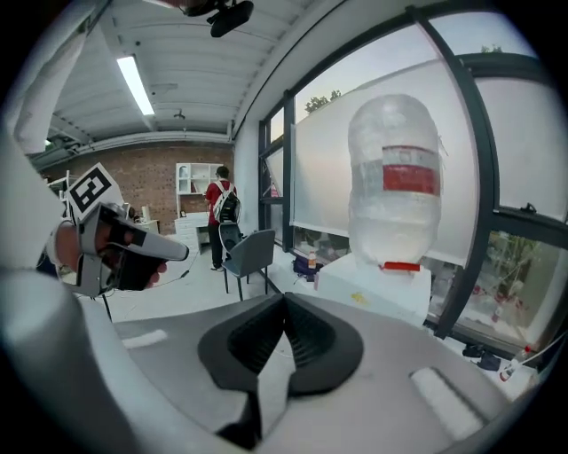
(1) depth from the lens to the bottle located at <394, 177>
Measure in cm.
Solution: 22.3 centimeters
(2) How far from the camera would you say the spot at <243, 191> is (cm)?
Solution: 246.7 centimeters
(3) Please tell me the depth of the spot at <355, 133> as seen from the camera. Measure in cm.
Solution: 30.9 centimeters
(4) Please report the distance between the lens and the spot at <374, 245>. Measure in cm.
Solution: 29.4 centimeters
